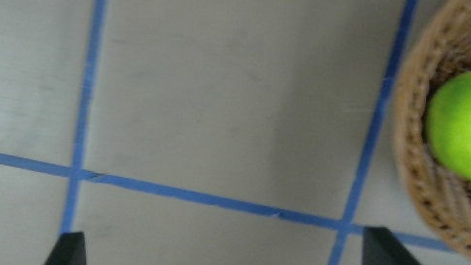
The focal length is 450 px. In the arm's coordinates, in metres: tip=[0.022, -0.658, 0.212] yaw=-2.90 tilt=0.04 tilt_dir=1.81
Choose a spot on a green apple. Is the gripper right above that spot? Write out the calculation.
Green apple: pixel (462, 111)
Where the gripper would land: (202, 106)
Gap right in the picture ≈ 0.178 m
Gap up in the picture ≈ 0.005 m
Picture right, in the arm's axes = (cos(yaw), sin(yaw)) = (cos(-2.90), sin(-2.90)) = (-0.971, -0.239)
Picture up, in the arm's axes = (-sin(yaw), cos(yaw)) = (0.239, -0.971)
Move = gap right · picture right + gap up · picture up = 0.178 · (-0.971, -0.239) + 0.005 · (0.239, -0.971) = (-0.172, -0.047) m
Target = tip + move = (0.022, -0.658) + (-0.172, -0.047) = (-0.150, -0.705) m
Length of the move = √((-0.172)² + (-0.047)²) = 0.178 m
Lined up (within 0.02 m)? 0.178 ≥ 0.02, so no
